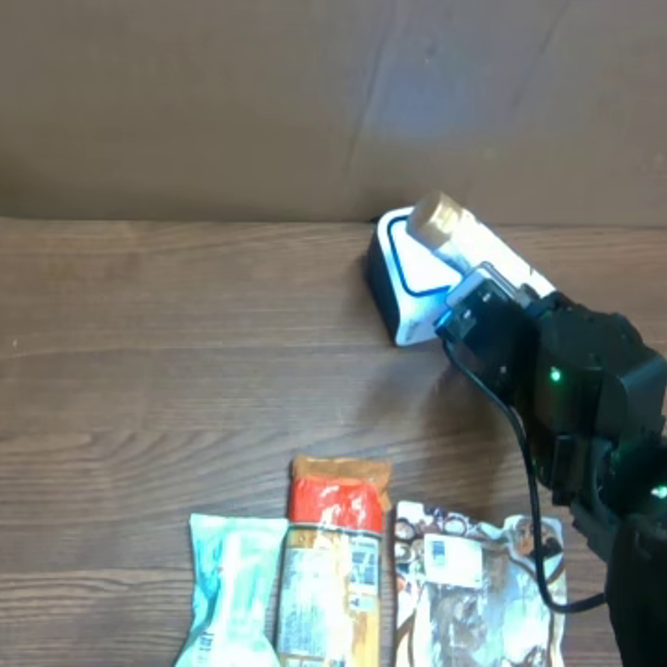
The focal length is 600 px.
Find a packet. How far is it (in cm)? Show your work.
Position in the image: (477, 619)
Edge pixels: (397, 584), (536, 584)
Span in the image = 536 - 397 = 139 px
True span: about 12.1 cm
Depth = focal length * true span / span in the image = 600 * 12.1 / 139 = 52.2 cm
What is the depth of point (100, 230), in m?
0.681
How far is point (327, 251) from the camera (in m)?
0.698
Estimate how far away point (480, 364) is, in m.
0.478
